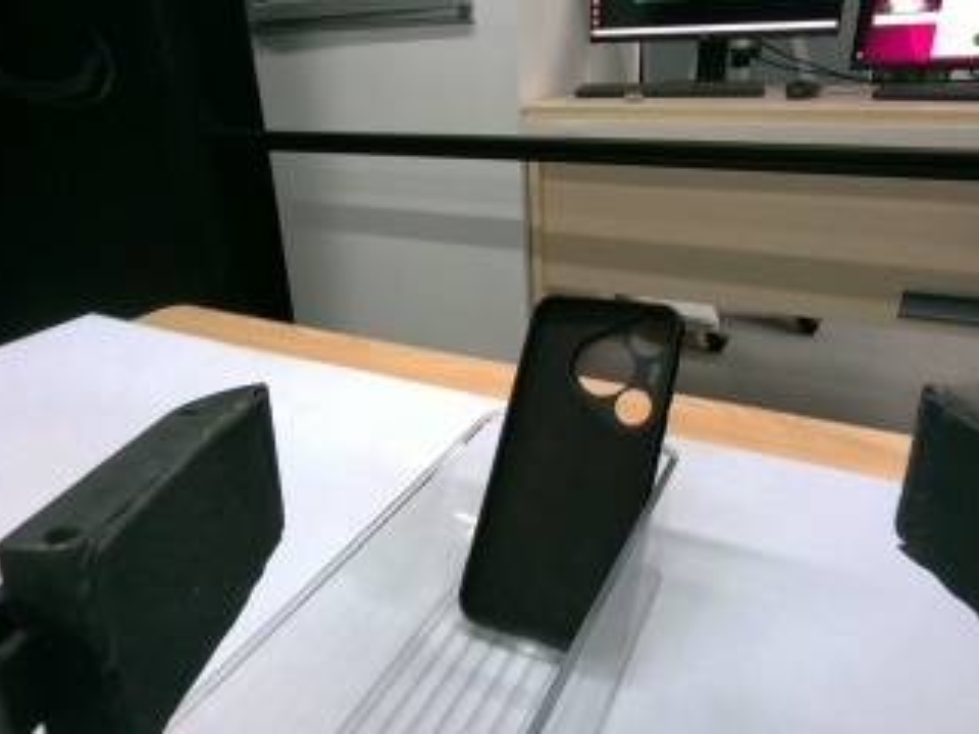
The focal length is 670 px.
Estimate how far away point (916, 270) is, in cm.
128.9
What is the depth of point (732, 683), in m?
0.273
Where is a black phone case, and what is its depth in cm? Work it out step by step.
Location: (579, 438)
Endpoints: (530, 636), (617, 304)
Apparent span = sqrt((617 - 530)**2 + (636 - 304)**2) = 343 px
Real span ~ 16.1 cm
Depth = focal length * real span / apparent span = 670 * 16.1 / 343 = 31.4 cm
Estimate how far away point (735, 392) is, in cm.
178.6
